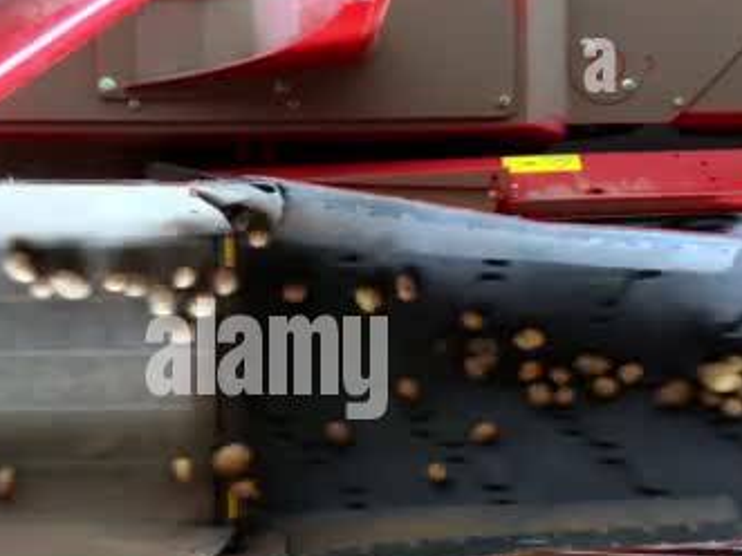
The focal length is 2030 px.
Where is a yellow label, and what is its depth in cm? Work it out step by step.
Location: (543, 164)
Endpoints: (505, 164), (581, 162)
Size in the image = sqrt((581 - 505)^2 + (164 - 162)^2) = 76 px
Real size ≈ 14.6 cm
Distance = focal length * real size / size in the image = 2030 * 14.6 / 76 = 390.0 cm
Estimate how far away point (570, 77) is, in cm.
425.6
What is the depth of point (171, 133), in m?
4.200
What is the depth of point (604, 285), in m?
3.969
